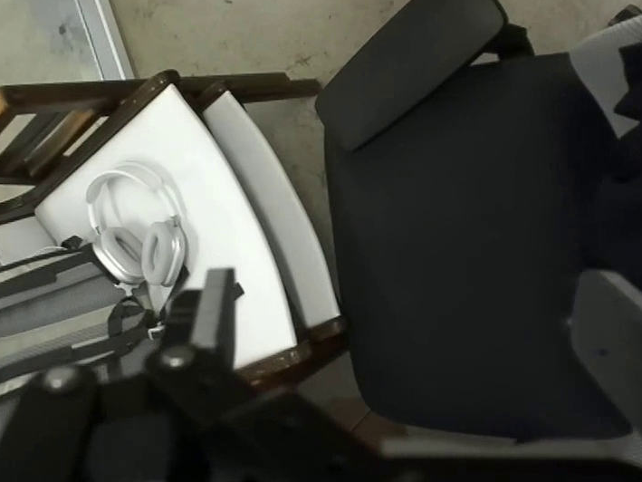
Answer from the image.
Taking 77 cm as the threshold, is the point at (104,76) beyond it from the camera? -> Yes
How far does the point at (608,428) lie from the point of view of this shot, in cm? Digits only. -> 83.6
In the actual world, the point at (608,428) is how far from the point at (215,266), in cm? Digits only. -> 56.6
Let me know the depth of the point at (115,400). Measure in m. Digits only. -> 0.111
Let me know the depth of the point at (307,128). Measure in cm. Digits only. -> 156.4
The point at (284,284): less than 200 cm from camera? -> Yes
